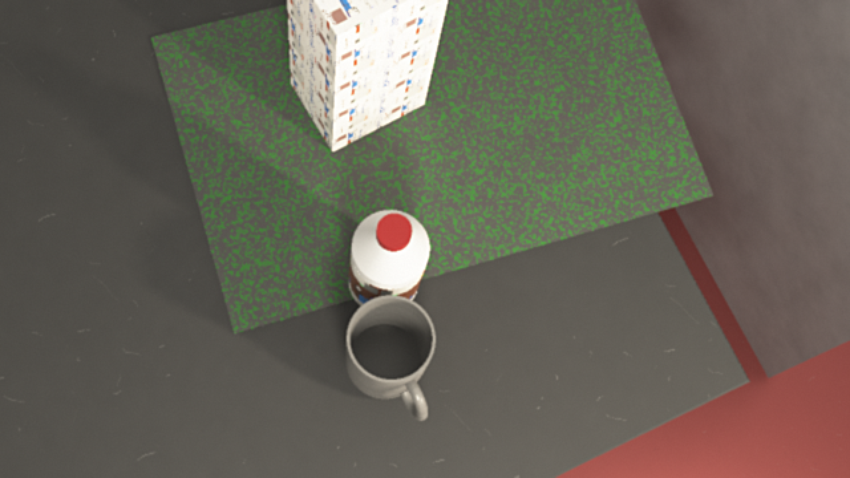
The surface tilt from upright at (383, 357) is 90°.
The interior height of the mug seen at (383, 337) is 9.6 cm.
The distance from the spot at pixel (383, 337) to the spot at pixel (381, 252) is 14.5 cm.
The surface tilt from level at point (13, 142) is 0°.
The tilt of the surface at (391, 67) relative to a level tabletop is 90°.
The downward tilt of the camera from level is 73°.
